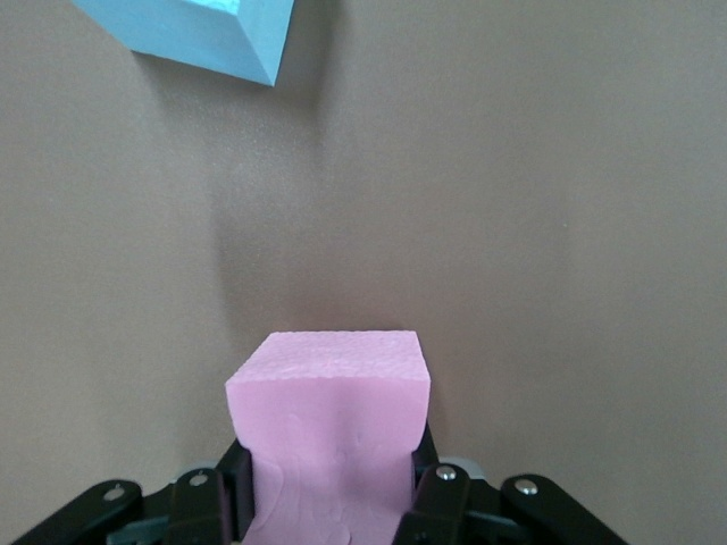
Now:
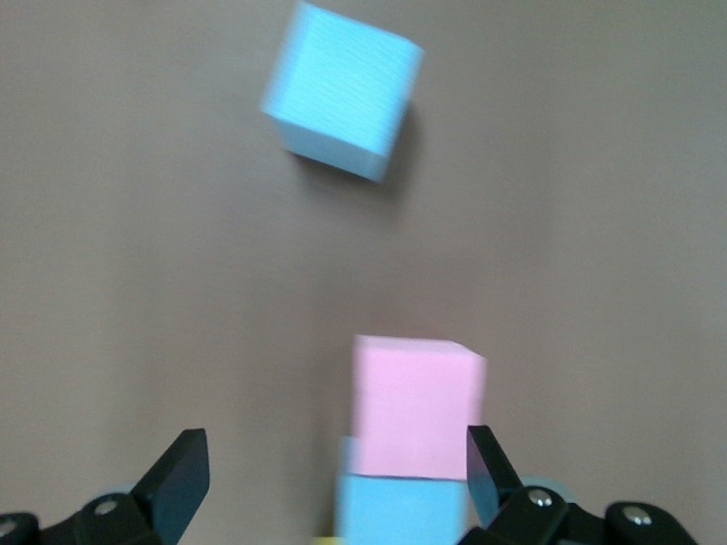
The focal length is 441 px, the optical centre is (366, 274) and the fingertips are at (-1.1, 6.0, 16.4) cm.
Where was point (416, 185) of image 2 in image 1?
[339, 87]
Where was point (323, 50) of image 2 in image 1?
out of view
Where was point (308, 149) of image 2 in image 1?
[152, 40]
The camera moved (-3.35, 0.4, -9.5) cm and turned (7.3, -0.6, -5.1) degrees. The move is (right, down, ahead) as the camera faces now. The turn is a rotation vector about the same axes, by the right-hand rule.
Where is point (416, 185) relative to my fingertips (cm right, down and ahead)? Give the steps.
Same point in image 1: (339, 87)
Lens distortion: small
Corrected for the turn = (339, 87) rotated by (-7.3, 0.6, 5.1) degrees = (358, 149)
Disparity in x = 358 - 416 = -58 px
Pixels from centre = 358 - 366 = -8 px
Depth = (focal length * move right - pixels from centre * move ahead) / disparity = (441 * (-3.35) - (-8) * (-9.5)) / (-58) = (-1477.35 - 76) / (-58) = -1553.35 / (-58) = 26.8 cm
Right of the camera = (x - centre x) * depth / focal length = (416 - 366) * 26.8 / 441 = 3.0 cm
Down from the camera = (y - centre y) * depth / focal length = (185 - 274) * 26.8 / 441 = -5.4 cm
From the fingertips = (right, down, depth) - fingertips = (3.0, -5.4, 26.8) - (-1.1, 6.0, 16.4) = (4.1, -11.4, 10.4) cm
Would closing now pinch that exact spot? no
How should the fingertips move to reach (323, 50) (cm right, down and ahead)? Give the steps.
Same point in image 1: out of view, so can't triangulate
Depth ≈ 21.4 cm
Right of the camera = (x - centre x) * depth / focal length = (323 - 366) * 21.4 / 441 = -2.1 cm
Down from the camera = (y - centre y) * depth / focal length = (50 - 274) * 21.4 / 441 = -10.9 cm
From the fingertips = (right, down, depth) - fingertips = (-2.1, -10.9, 21.4) - (-1.1, 6.0, 16.4) = (-1.0, -16.9, 5.0) cm
Would closing now pinch that exact spot? no
